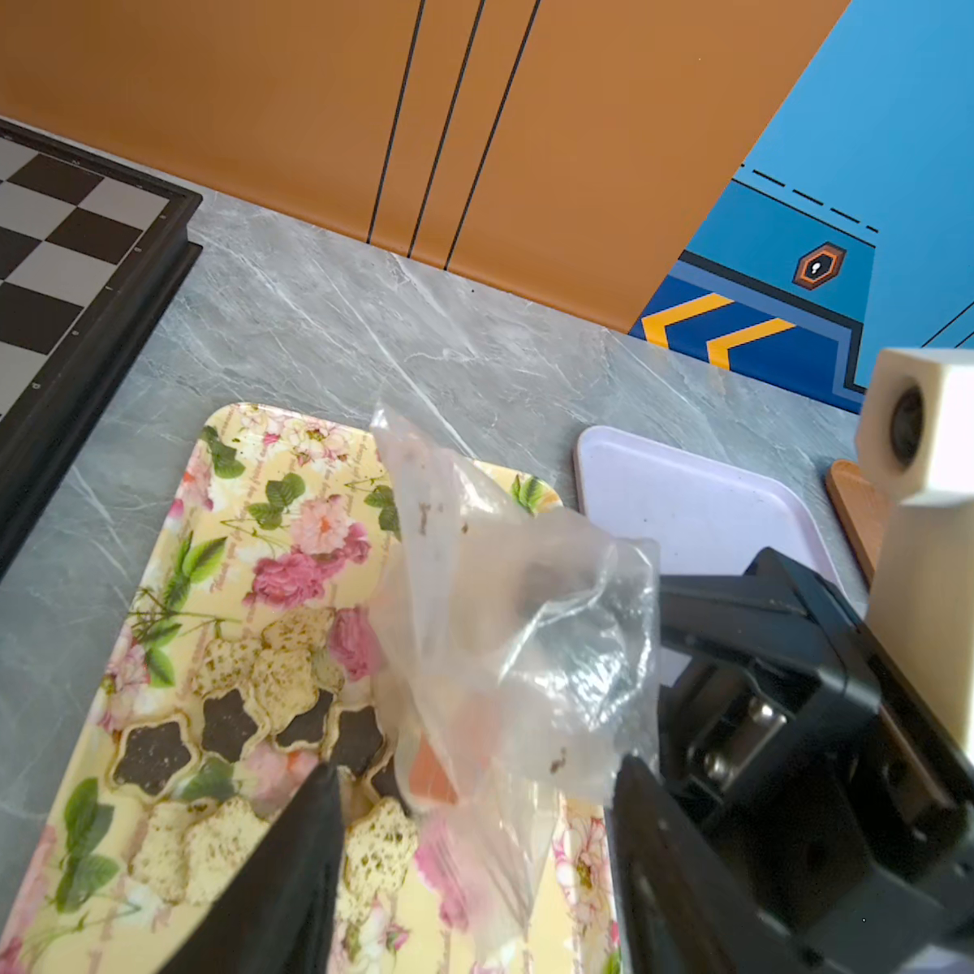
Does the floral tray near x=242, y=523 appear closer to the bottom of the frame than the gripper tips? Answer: no
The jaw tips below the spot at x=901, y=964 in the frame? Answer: no
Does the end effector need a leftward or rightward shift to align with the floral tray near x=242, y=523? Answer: left
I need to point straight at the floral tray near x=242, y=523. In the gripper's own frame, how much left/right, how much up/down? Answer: left 121 mm / down 56 mm
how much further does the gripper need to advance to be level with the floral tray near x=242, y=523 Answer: 175 mm
